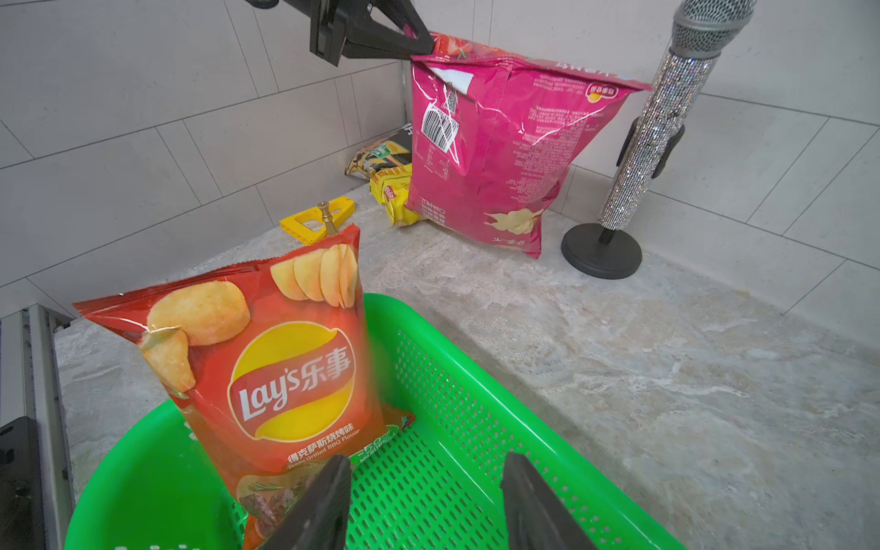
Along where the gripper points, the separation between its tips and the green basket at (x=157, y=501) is 8 cm.
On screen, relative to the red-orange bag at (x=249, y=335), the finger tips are lower.
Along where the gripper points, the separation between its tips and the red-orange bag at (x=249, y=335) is 10 cm.
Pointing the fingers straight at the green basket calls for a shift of 20 cm left and 15 cm down.
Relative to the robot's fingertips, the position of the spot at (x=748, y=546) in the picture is lower.
